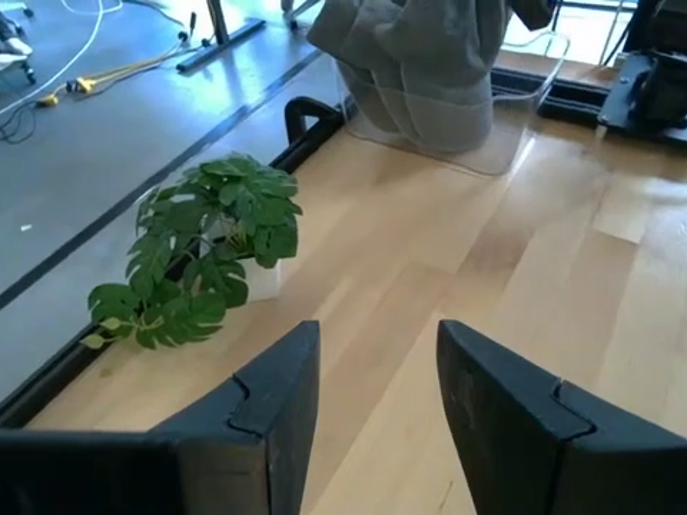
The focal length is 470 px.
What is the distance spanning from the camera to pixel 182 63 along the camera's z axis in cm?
273.2

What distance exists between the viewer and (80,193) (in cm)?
199.5

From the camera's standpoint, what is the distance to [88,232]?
5.955ft

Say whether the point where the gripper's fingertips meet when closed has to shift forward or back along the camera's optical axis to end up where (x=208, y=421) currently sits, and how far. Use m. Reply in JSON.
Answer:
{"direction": "back", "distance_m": 0.049}

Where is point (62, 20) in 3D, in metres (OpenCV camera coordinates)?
(-2.106, -1.771, 3.359)

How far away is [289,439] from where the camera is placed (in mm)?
76

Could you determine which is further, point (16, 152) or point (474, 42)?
point (16, 152)

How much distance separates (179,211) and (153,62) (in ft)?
9.44

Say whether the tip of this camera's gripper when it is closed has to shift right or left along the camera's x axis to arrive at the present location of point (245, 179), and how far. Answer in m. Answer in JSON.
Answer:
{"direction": "left", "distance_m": 0.085}

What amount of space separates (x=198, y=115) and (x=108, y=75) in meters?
0.80

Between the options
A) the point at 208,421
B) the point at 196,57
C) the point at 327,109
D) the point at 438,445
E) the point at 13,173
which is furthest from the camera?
the point at 196,57

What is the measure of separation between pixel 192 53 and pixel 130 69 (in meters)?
0.38

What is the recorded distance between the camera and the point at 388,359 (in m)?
0.40

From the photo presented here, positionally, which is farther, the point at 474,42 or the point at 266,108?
the point at 266,108

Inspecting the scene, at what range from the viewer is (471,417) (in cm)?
8.2

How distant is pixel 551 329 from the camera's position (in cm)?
41.4

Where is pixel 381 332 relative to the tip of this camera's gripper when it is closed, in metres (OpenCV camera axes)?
(0.028, 0.048, 0.309)

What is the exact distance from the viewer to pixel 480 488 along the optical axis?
7.9 centimetres

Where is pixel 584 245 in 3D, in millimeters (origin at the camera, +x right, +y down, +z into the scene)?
(245, -12, 482)

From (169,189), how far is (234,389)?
1.195 feet

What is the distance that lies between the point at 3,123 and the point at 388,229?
9.196ft

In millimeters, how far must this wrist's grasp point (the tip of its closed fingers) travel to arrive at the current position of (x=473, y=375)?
32

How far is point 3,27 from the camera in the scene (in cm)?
281.2

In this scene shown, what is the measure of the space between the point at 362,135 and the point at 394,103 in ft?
0.26

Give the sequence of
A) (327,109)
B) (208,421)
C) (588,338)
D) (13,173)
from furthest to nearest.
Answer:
1. (13,173)
2. (327,109)
3. (588,338)
4. (208,421)

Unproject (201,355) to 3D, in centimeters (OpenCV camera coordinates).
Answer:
(-12.8, 8.8, 40.9)

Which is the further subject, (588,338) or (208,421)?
(588,338)
